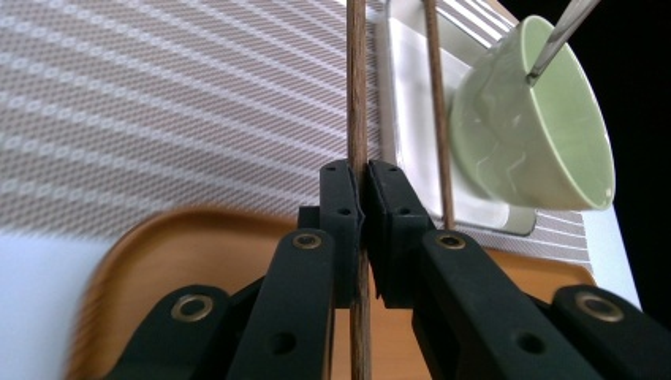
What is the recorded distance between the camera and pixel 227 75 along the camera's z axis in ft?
0.478

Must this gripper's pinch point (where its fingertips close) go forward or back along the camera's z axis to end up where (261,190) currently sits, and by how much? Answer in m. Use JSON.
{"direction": "forward", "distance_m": 0.031}

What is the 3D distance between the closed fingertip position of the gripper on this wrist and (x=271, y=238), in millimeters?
45

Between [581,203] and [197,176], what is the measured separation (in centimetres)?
19.1

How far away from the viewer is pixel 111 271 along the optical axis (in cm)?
9.7

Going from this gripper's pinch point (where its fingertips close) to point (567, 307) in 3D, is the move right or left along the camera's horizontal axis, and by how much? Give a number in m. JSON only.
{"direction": "right", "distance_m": 0.028}

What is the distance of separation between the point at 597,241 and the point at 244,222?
411 mm

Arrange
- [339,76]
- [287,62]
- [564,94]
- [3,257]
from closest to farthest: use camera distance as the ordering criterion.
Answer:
[3,257], [287,62], [339,76], [564,94]

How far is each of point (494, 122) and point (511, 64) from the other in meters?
0.031

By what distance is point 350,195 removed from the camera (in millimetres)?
87

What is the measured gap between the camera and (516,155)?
18.3cm

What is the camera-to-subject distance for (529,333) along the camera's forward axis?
0.157ft

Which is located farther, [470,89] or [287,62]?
[470,89]

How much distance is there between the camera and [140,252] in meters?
0.107

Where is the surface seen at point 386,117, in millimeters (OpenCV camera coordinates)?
(28, -40, 191)

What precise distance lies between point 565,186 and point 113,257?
197 mm

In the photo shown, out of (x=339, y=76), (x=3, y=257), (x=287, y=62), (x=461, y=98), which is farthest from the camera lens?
(x=461, y=98)

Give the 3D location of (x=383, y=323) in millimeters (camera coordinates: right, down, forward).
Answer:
(22, 62, 159)

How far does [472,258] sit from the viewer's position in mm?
64

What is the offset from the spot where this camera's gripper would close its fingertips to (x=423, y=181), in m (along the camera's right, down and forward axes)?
(0.043, -0.007, 0.095)

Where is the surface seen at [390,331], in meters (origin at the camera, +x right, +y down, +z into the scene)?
(0.025, 0.066, 0.161)

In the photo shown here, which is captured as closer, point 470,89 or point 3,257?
point 3,257

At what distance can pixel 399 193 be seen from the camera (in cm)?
8.7

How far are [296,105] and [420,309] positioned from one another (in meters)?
0.117

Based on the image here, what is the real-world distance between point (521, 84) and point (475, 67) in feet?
0.165

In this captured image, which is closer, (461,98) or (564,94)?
(461,98)

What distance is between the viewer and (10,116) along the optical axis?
10.0cm
